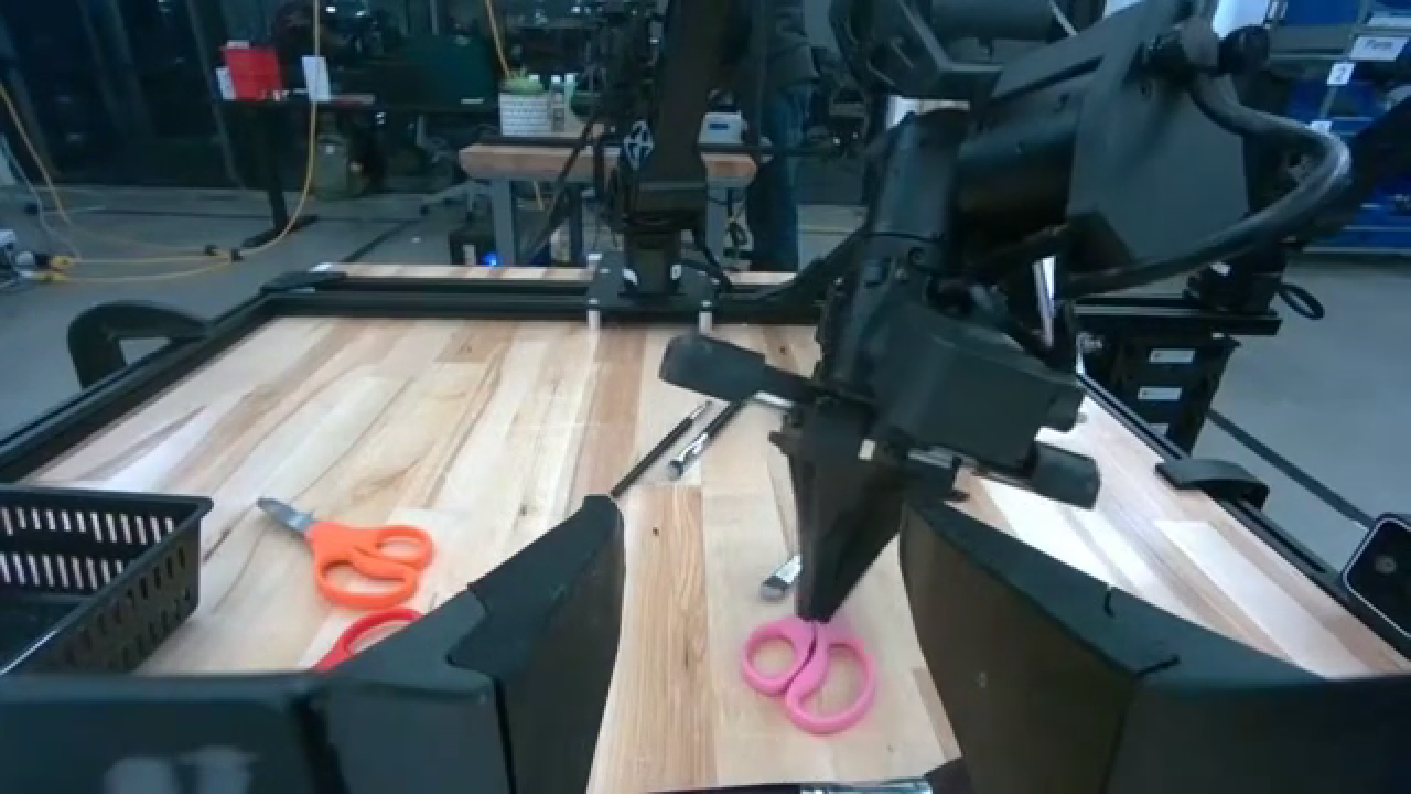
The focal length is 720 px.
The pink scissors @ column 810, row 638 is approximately 6 cm in width.
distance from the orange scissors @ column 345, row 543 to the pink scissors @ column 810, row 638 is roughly 24 cm
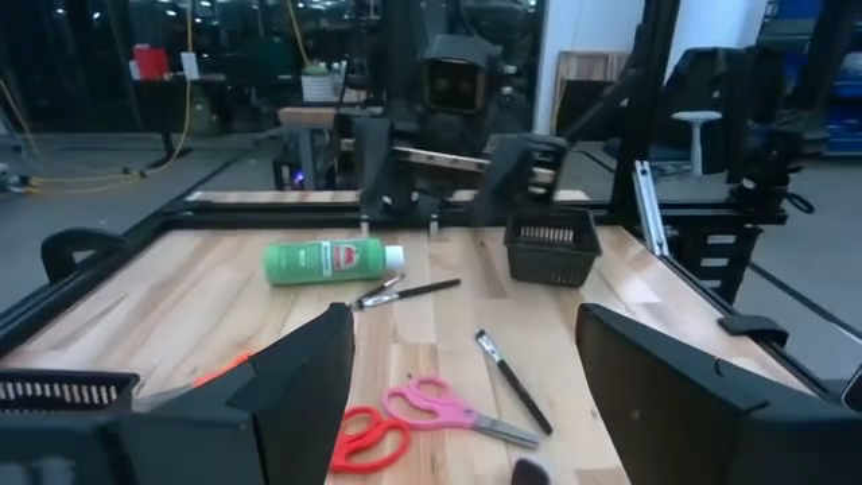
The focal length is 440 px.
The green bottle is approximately 5 cm in width.
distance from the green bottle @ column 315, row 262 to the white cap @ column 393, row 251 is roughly 9 cm
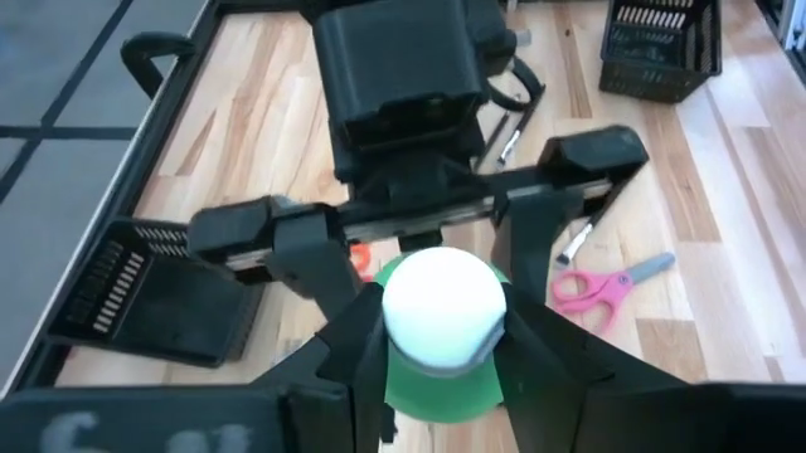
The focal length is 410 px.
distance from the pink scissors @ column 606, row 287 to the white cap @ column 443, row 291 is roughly 31 cm
